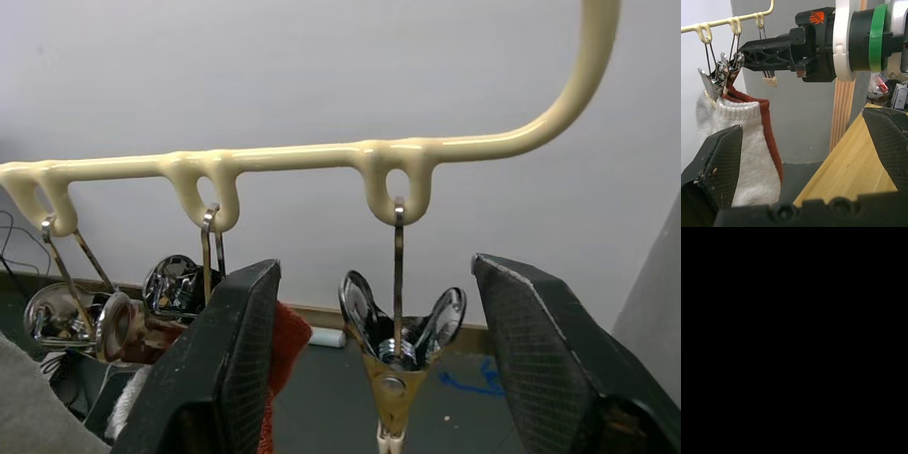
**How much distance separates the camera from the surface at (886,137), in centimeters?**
Roughly 8.2 cm from the viewpoint.

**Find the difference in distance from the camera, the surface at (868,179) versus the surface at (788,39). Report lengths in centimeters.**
16.8 cm more distance.

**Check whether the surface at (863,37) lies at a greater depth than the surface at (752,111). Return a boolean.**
false

